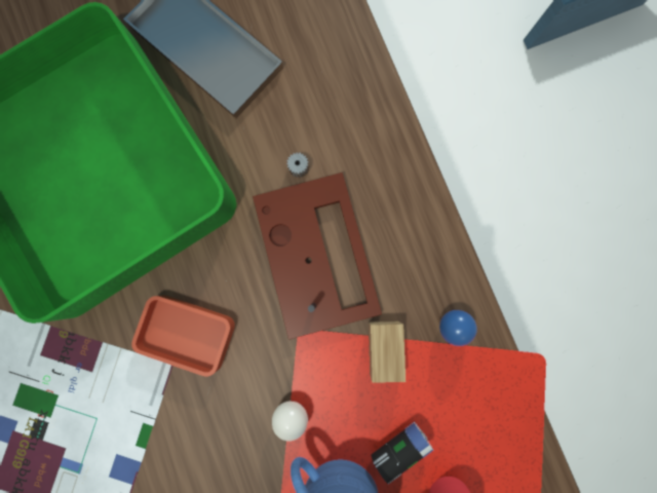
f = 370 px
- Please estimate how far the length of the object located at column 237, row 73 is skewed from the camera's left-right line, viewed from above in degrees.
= 41
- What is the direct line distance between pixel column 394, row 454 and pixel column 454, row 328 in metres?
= 0.149
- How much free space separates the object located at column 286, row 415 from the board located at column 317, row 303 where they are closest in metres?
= 0.067
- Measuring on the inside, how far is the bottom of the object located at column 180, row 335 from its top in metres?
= 0.016
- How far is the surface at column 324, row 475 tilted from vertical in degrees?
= 0
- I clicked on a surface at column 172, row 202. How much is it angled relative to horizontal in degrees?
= 0
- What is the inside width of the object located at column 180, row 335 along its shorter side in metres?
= 0.060
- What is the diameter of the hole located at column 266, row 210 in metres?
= 0.011
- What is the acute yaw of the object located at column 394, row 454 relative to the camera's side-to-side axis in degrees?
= 36
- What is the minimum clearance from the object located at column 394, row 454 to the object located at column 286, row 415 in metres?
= 0.078
